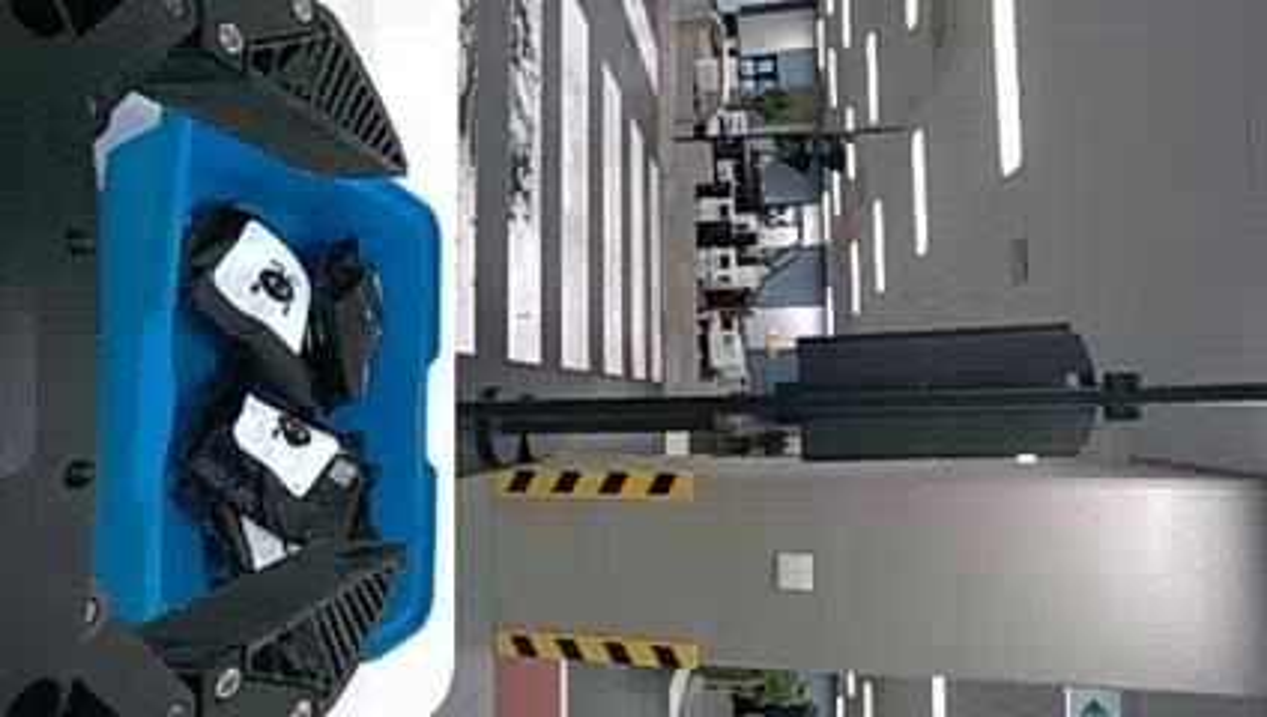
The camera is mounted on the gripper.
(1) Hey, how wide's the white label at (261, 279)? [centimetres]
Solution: 5.5 cm wide.
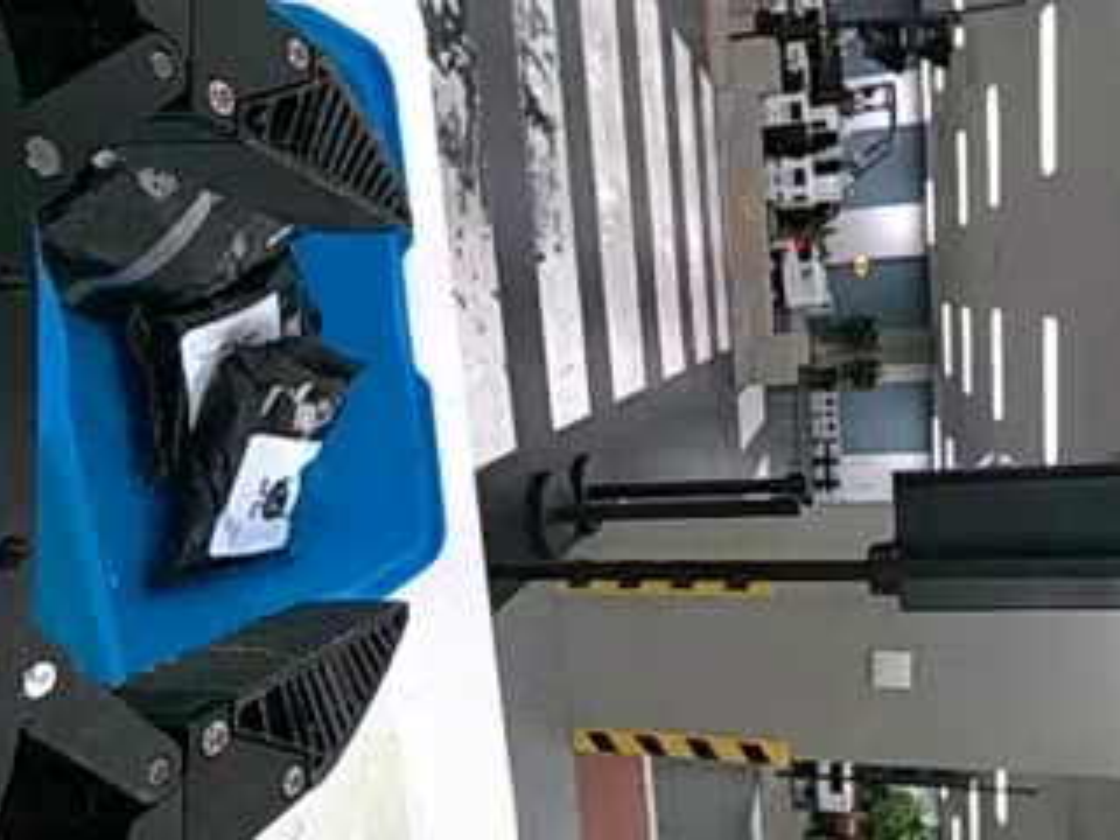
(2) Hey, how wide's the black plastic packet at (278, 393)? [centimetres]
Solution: 5.7 cm wide.
